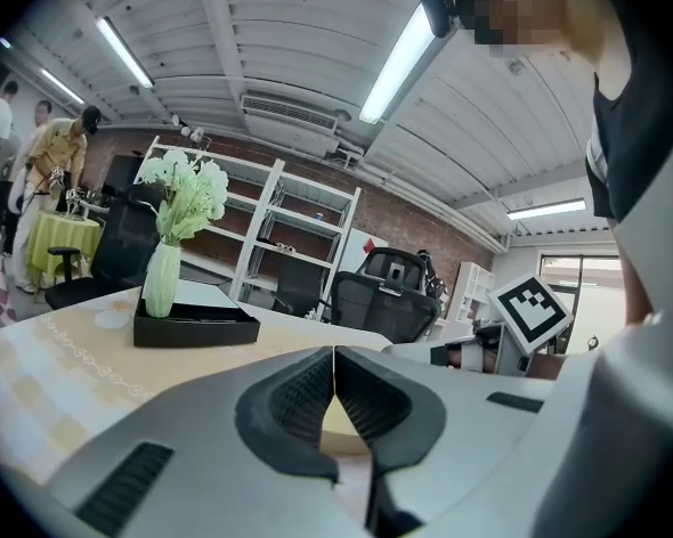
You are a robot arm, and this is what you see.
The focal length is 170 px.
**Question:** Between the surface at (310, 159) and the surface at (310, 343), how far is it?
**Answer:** 2.67 meters.

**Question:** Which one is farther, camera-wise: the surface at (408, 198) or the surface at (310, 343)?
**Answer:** The surface at (408, 198).

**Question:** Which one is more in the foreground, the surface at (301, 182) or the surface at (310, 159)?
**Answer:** The surface at (301, 182).

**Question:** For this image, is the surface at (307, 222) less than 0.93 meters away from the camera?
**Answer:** No.

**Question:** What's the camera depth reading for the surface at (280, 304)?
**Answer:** 1.42 meters.

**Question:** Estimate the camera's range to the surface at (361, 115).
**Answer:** 1.32 meters.

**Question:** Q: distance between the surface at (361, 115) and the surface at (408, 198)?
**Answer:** 1.66 meters.

